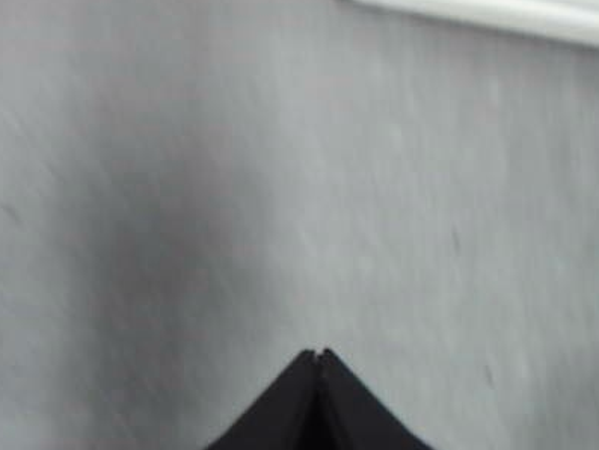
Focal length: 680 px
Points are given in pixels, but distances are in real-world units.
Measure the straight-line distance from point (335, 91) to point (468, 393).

0.173 m

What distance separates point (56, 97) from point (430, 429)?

0.238 m

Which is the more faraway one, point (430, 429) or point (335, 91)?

point (335, 91)

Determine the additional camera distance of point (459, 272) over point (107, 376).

0.061 m

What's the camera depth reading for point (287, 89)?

0.367 m

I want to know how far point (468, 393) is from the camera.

0.333 m

